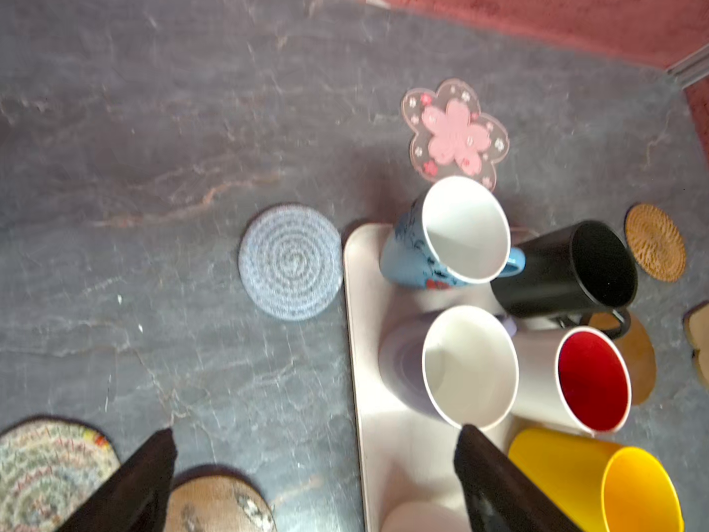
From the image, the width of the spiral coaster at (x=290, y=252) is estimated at 10cm.
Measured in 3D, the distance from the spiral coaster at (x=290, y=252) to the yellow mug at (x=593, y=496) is 30cm.
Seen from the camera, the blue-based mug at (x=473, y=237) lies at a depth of 30cm.
